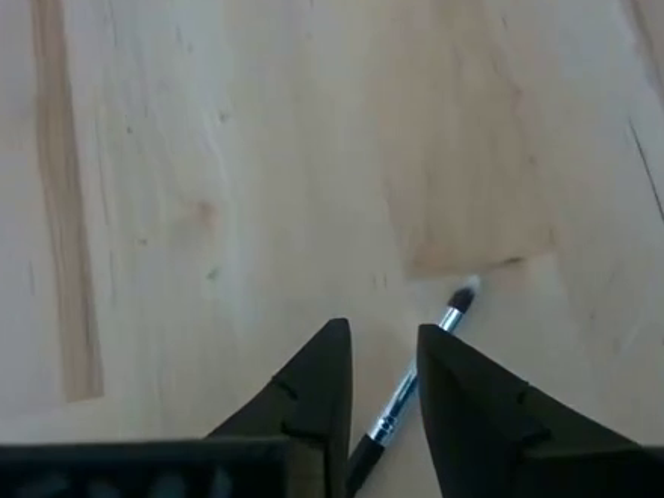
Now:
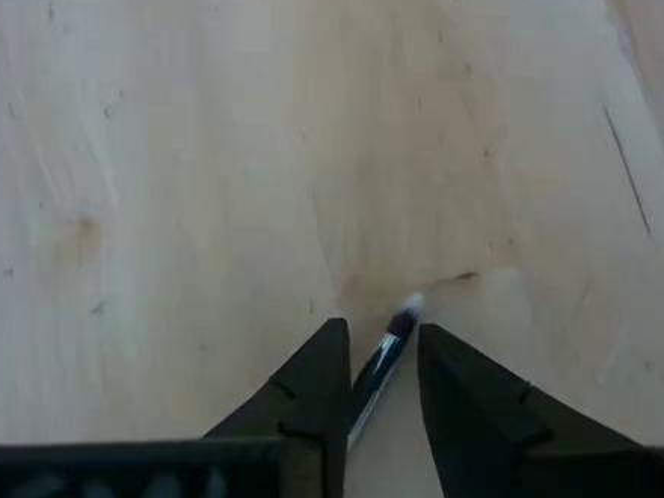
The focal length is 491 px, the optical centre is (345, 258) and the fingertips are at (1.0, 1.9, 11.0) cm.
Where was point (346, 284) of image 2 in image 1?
[413, 265]
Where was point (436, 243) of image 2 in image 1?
[490, 233]
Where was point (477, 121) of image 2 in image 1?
[523, 133]
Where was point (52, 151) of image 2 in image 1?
[178, 146]
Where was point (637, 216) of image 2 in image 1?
[658, 220]
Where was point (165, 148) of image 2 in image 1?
[268, 146]
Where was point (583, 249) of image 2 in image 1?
[611, 244]
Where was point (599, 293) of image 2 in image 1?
[624, 279]
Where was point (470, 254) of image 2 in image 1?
[517, 243]
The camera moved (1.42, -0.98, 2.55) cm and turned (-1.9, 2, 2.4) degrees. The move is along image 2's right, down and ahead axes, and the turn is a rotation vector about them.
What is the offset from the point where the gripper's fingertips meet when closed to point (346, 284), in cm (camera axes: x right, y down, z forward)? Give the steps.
Match in image 1: (413, 265)
Lens distortion: small
Corrected for the turn = (413, 265) rotated by (1.9, -2, -2.4) degrees = (396, 246)
Parallax in x = 396 − 346 = 50 px
Pixels from centre = 396 − 345 = 51 px
Depth = (focal length × move right − pixels from centre × move ahead) ÷ parallax = (491 × 1.42 − 51 × 2.55) ÷ 50 = (697.22 − 130.05) ÷ 50 = 567.17 ÷ 50 = 11.3 cm
Right of the camera = (x − centre x) × depth ÷ focal length = (346 − 345) × 11.3 ÷ 491 = 0.0 cm
Down from the camera = (y − centre y) × depth ÷ focal length = (284 − 258) × 11.3 ÷ 491 = 0.6 cm
Offset = (right, down, depth) − fingertips = (0.0, 0.6, 11.3) − (1.0, 1.9, 11.0) = (-1.0, -1.3, 0.3) cm
Between the fingers? maybe
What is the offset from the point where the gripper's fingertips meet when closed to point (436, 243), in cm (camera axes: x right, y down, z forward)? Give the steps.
Match in image 1: (490, 233)
Lens distortion: small
Corrected for the turn = (490, 233) rotated by (1.9, -2, -2.4) degrees = (470, 211)
Parallax in x = 470 − 436 = 34 px
Pixels from centre = 470 − 345 = 125 px
Depth = (focal length × move right − pixels from centre × move ahead) ÷ parallax = (491 × 1.42 − 125 × 2.55) ÷ 34 = (697.22 − 318.75) ÷ 34 = 378.47 ÷ 34 = 11.1 cm
Right of the camera = (x − centre x) × depth ÷ focal length = (436 − 345) × 11.1 ÷ 491 = 2.1 cm
Down from the camera = (y − centre y) × depth ÷ focal length = (243 − 258) × 11.1 ÷ 491 = -0.3 cm
Offset = (right, down, depth) − fingertips = (2.1, -0.3, 11.1) − (1.0, 1.9, 11.0) = (1.1, -2.2, 0.1) cm
Between the fingers? no
